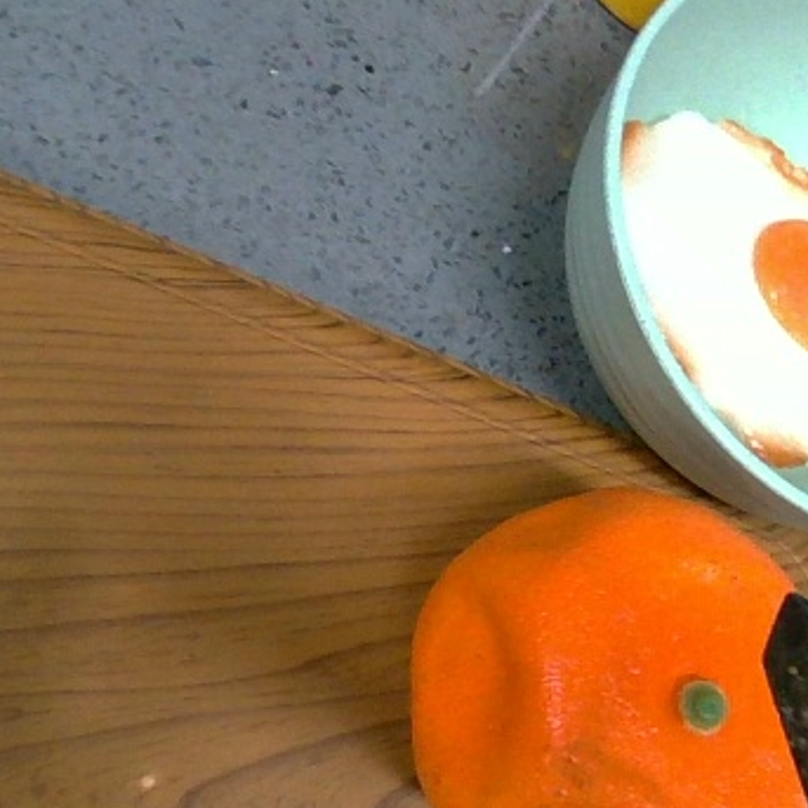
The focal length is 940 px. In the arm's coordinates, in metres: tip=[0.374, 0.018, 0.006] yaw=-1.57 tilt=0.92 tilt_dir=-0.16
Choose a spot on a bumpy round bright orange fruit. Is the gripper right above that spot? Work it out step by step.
Bumpy round bright orange fruit: pixel (597, 700)
Going straight down, the gripper lands at: (225, 714)
Gap right in the image ≈ 0.048 m
Gap up in the image ≈ -0.002 m
Image right, in the arm's axes = (cos(yaw), sin(yaw)) = (cos(-1.57), sin(-1.57)) = (0.001, -1.000)
Image up, in the arm's axes = (-sin(yaw), cos(yaw)) = (1.000, 0.001)
Move = gap right × image right + gap up × image up = 0.048 × (0.001, -1.000) + (-0.002) × (1.000, 0.001) = (-0.002, -0.048) m
Goal = tip + move = (0.374, 0.018) + (-0.002, -0.048) = (0.372, -0.030) m
Distance to move = √((-0.002)² + (-0.048)²) = 0.048 m
Lined up (within 0.02 m)? 0.048 ≥ 0.02, so no
